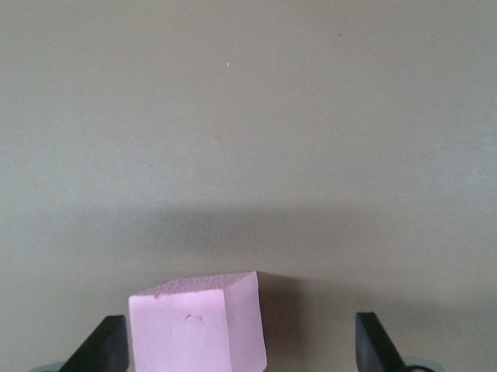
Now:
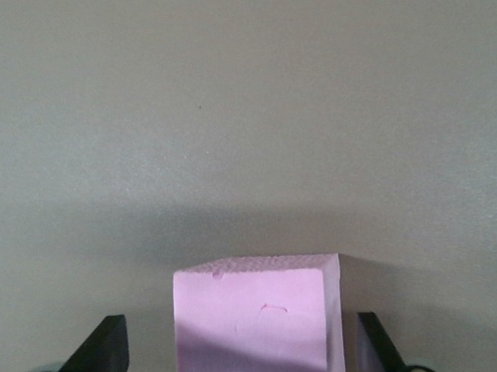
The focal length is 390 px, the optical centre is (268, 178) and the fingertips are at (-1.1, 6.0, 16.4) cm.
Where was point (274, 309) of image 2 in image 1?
[195, 317]
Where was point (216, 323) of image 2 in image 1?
[158, 328]
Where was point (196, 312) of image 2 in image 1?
[145, 322]
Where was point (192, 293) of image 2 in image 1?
[141, 310]
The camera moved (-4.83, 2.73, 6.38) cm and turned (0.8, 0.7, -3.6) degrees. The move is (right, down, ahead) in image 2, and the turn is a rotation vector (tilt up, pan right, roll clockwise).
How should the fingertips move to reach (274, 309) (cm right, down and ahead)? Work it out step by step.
In image 1: (195, 317)
Lens distortion: small
Corrected for the turn = (195, 317) rotated by (-0.8, -0.7, 3.6) degrees = (181, 318)
Parallax in x = 181 - 274 = -93 px
Pixels from centre = 181 - 268 = -87 px
Depth = (focal length × move right - pixels from centre × move ahead) / parallax = (390 × (-4.83) - (-87) × 6.38) / (-93) = (-1883.7 - (-555.06)) / (-93) = -1328.64 / (-93) = 14.3 cm
Right of the camera = (x - centre x) × depth / focal length = (274 - 268) × 14.3 / 390 = 0.2 cm
Down from the camera = (y - centre y) × depth / focal length = (309 - 178) × 14.3 / 390 = 4.8 cm
From the fingertips = (right, down, depth) - fingertips = (0.2, 4.8, 14.3) - (-1.1, 6.0, 16.4) = (1.3, -1.2, -2.1) cm
Between the fingers? maybe
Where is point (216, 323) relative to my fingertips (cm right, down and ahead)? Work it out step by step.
In image 1: (158, 328)
Lens distortion: small
Corrected for the turn = (158, 328) rotated by (-0.8, -0.7, 3.6) degrees = (143, 327)
Parallax in x = 143 - 216 = -73 px
Pixels from centre = 143 - 268 = -125 px
Depth = (focal length × move right - pixels from centre × move ahead) / parallax = (390 × (-4.83) - (-125) × 6.38) / (-73) = (-1883.7 - (-797.5)) / (-73) = -1086.2 / (-73) = 14.9 cm
Right of the camera = (x - centre x) × depth / focal length = (216 - 268) × 14.9 / 390 = -2.0 cm
Down from the camera = (y - centre y) × depth / focal length = (323 - 178) × 14.9 / 390 = 5.5 cm
From the fingertips = (right, down, depth) - fingertips = (-2.0, 5.5, 14.9) - (-1.1, 6.0, 16.4) = (-0.9, -0.5, -1.5) cm
Between the fingers? yes
